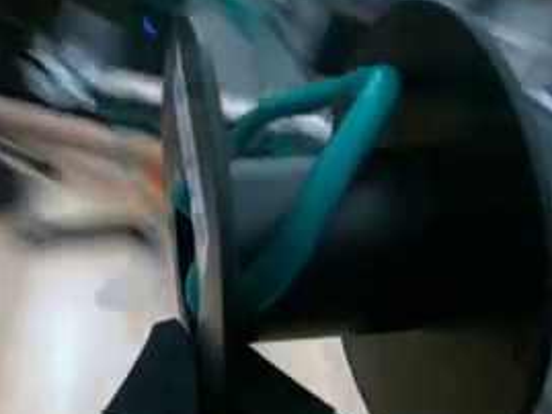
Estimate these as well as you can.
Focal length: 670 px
Operator: So how far away from us is the black spool at (395, 234) in this picture?
Options: 0.113 m | 0.430 m | 0.220 m | 0.840 m
Robot: 0.113 m
Operator: When you look at this photo, can you tell me which of the two, the spot at (179, 343) or the spot at (40, 101), is positioned farther away from the camera that took it?
Options: the spot at (179, 343) | the spot at (40, 101)
Robot: the spot at (40, 101)
Operator: So how far is the spot at (40, 101) from the black spool at (395, 234)?
Options: 0.592 m | 1.931 m | 0.878 m | 1.302 m
Robot: 0.592 m
Operator: Is the spot at (337, 304) at less than 0.06 m from the camera?
Options: No | Yes
Robot: No
Operator: dist the spot at (179, 343) to the spot at (154, 292)?
Options: 0.190 m | 0.376 m
Robot: 0.376 m
Operator: What is the distance between the camera and the spot at (48, 345)?
Options: 0.631 m | 0.375 m
Robot: 0.375 m
Operator: For this image, is the camera closer to the spot at (142, 292) or not, when compared with the spot at (425, 189)?
Options: No | Yes
Robot: No
Operator: The spot at (154, 292) is less than 0.3 m from camera, true?
Options: Yes | No
Robot: No
